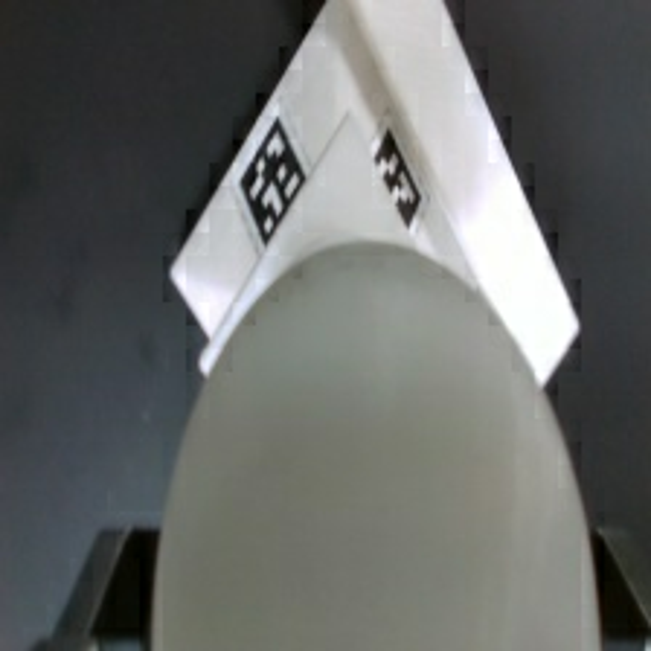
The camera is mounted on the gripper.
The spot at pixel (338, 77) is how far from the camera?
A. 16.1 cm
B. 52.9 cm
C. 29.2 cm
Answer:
A
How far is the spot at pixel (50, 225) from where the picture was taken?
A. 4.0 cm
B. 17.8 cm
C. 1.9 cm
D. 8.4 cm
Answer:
B
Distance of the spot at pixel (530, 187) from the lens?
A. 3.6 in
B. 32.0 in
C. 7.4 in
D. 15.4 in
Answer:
C
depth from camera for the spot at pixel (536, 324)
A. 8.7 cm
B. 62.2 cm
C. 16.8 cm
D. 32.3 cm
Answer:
C
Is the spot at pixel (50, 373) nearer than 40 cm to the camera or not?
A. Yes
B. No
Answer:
A
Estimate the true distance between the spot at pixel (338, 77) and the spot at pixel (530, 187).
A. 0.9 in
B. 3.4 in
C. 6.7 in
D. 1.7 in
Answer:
B
